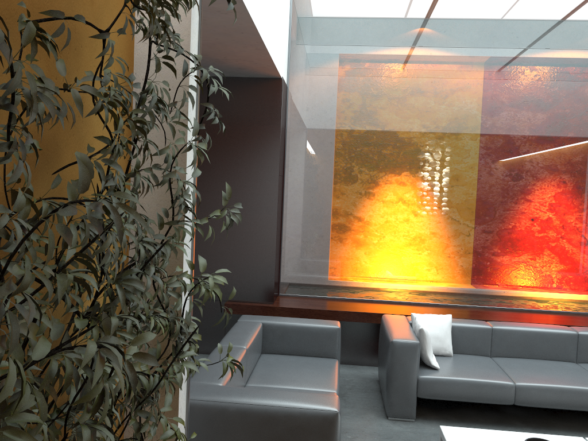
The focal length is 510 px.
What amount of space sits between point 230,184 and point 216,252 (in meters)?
0.75

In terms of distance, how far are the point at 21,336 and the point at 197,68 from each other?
1157 millimetres

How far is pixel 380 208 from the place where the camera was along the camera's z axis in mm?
5782

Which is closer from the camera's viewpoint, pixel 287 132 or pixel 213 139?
pixel 213 139

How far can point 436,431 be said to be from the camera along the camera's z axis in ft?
13.0

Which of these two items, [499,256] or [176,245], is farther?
[499,256]

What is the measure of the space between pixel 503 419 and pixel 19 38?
4.33 m

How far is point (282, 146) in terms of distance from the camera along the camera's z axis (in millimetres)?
5587

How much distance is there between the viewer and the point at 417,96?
569cm

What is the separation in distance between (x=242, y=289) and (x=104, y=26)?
384 centimetres

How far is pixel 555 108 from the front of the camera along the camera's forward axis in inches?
219

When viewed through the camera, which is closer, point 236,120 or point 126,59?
point 126,59

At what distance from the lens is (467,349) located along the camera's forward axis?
469 cm

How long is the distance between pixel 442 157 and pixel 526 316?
1.93 meters

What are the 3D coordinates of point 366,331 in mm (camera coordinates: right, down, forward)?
(763, 1177, 5395)

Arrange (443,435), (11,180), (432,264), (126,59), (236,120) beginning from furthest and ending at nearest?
(432,264)
(236,120)
(443,435)
(126,59)
(11,180)

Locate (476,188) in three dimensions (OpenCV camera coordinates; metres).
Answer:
(2.04, -0.36, 5.68)

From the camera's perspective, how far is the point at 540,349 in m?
4.63

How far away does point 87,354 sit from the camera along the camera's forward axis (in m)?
0.90

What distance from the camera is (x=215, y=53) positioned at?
4.51m

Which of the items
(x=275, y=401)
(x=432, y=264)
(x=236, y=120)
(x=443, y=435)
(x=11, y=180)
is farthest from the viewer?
(x=432, y=264)

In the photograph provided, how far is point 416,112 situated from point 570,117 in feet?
5.42

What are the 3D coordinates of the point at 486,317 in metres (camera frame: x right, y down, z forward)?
(2.00, 1.01, 5.29)
